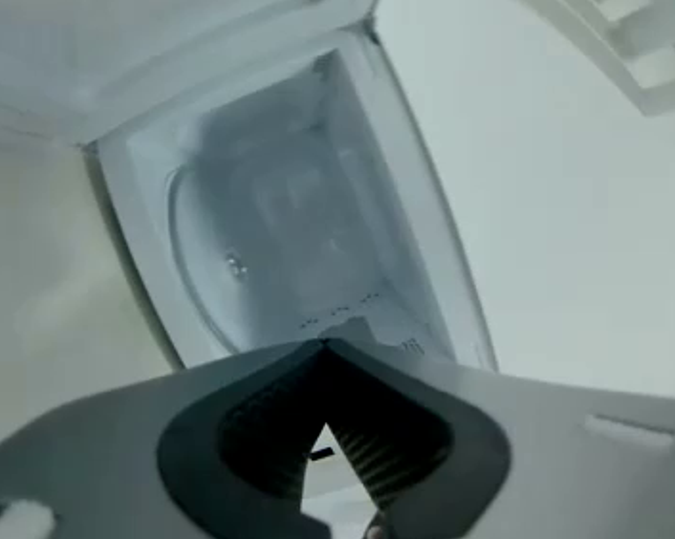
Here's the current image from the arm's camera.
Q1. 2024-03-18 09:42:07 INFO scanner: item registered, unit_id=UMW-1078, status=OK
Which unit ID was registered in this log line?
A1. UMW-1078

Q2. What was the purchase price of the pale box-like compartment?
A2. The photo doesn't show what it cost, so I can't tell.

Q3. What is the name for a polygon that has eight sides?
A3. A polygon with eight sides is called an octagon.

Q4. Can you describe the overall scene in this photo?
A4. The view looks into an open, pale, box-like compartment with a curved line and small dark marks inside it. Pale surfaces surround it on both sides. A grey gripper with dark, ribbed fingers fills the bottom of the view.

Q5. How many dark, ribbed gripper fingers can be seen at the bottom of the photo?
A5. Two dark, ribbed fingers can be seen.

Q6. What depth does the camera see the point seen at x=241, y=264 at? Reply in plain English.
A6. Roughly 35.9 centimeters from the viewpoint.

